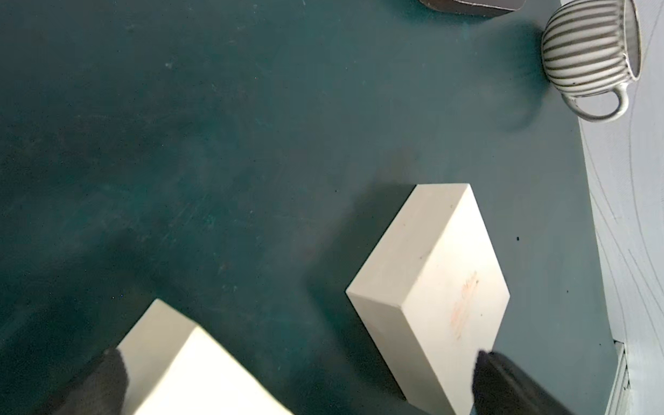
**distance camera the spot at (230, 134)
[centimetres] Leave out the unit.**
14.8

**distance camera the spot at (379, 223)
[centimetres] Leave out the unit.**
21.8

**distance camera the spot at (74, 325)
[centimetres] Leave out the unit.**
11.2

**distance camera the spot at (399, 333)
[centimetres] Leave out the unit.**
18.7

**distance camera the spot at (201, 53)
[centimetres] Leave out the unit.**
13.8

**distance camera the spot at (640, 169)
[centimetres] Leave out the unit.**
56.4

